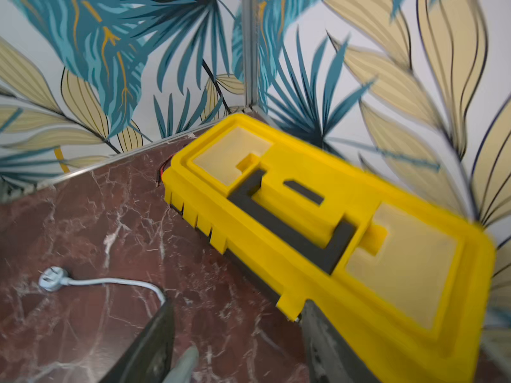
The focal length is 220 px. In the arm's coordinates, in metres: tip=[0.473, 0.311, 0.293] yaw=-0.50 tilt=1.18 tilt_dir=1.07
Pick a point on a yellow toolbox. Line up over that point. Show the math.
Yellow toolbox: at (343, 242)
Where the gripper would land: (235, 365)
Gap right in the image ~ 0.108 m
Gap up in the image ~ 0.082 m
Image right, in the arm's axes = (cos(yaw), sin(yaw)) = (cos(-0.50), sin(-0.50)) = (0.878, -0.479)
Image up, in the arm's axes = (-sin(yaw), cos(yaw)) = (0.479, 0.878)
Move = gap right * image right + gap up * image up = 0.108 * (0.878, -0.479) + 0.082 * (0.479, 0.878) = (0.134, 0.020) m
Goal = tip + move = (0.473, 0.311) + (0.134, 0.020) = (0.607, 0.331) m
Distance to move = sqrt(0.134**2 + 0.020**2) = 0.135 m
Lined up before the move (within 0.02 m)? 0.135 >= 0.02, so no
